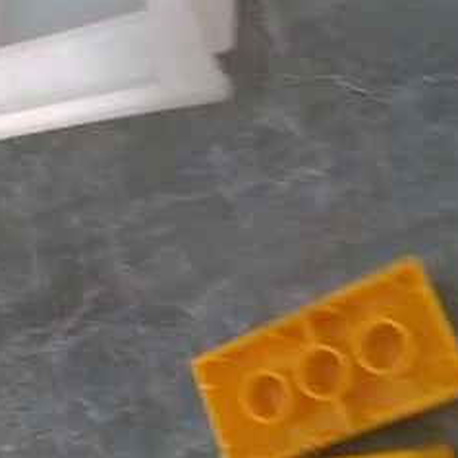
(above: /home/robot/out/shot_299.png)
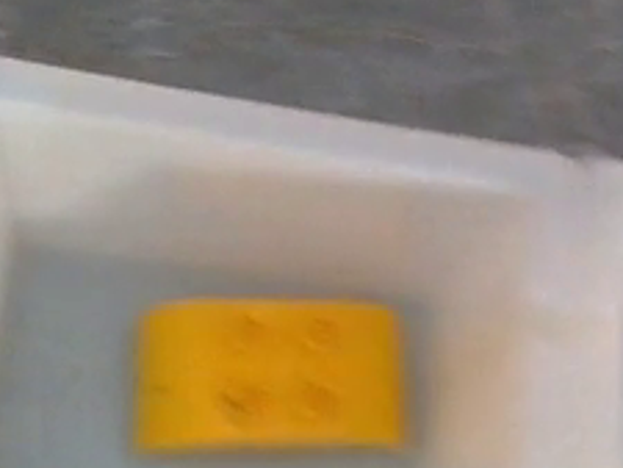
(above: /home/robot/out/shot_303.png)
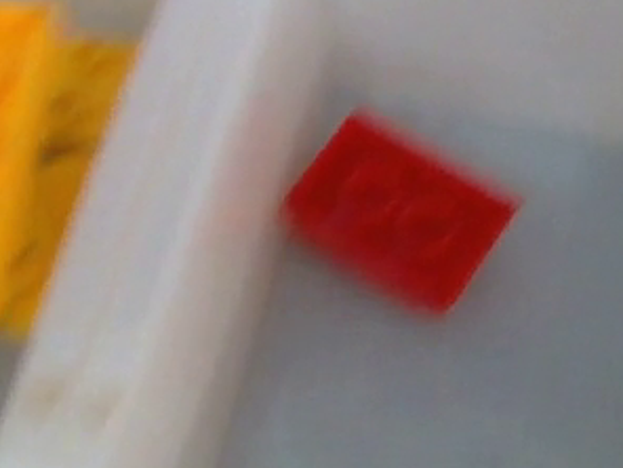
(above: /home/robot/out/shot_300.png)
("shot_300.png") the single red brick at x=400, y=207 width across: 4.8 centimetres
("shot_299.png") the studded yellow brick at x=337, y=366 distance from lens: 18.5 centimetres
